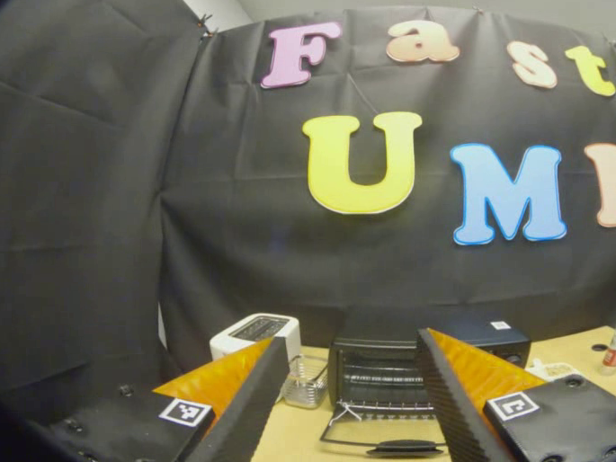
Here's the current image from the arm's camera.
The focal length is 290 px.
### What depth does the camera see the oven seen at (385,375) at? Use centimeters.
52.8 cm.

### Could you check which is nearer to the camera, point (513,192) or point (392,416)?
Point (392,416).

### Quick one: depth of the small white sticker seen at (500,324)? Use centimeters.
43.7 cm.

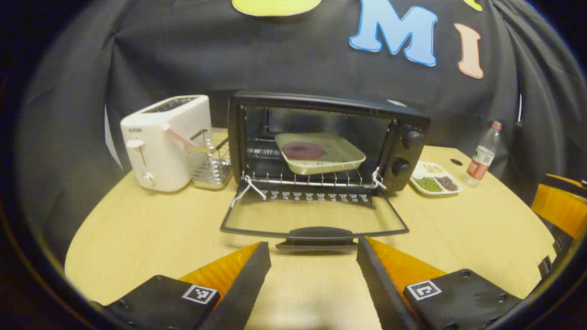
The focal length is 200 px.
### What depth does the camera see the door handle seen at (316,234) at? Use centimeters.
26.0 cm.

### Could you check which is nearer to the camera, the white toaster seen at (161,140) or the divided snack tray seen at (434,182)?
The white toaster.

### Quick one: depth of point (269,102)? Use centimeters.
28.1 cm.

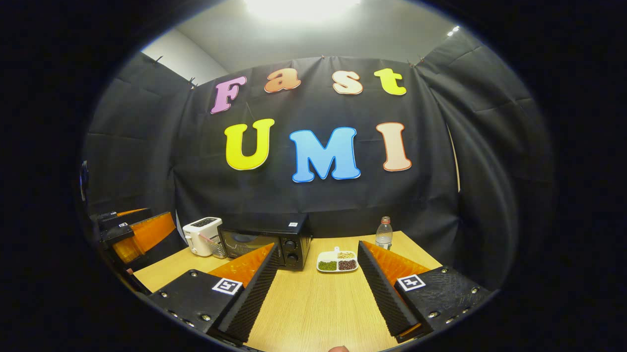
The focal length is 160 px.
### What depth does the camera see point (239,252) at? Use centimeters.
50.3 cm.

### Quick one: depth of point (323,103)? Use centimeters.
83.8 cm.

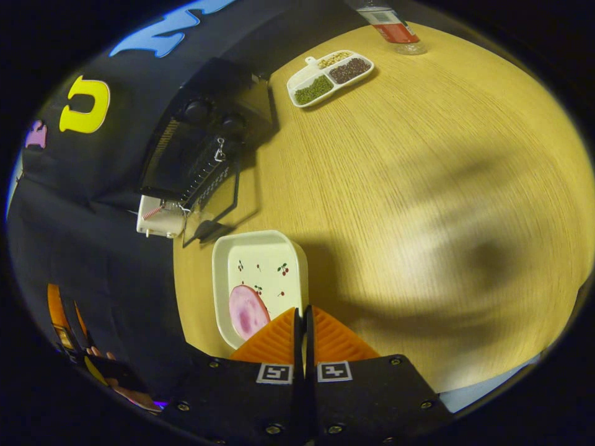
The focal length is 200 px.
### What depth does the camera see the plate seen at (258,272) at? Use centimeters.
19.3 cm.

### Quick one: depth of point (422,142)? Use centimeters.
14.8 cm.

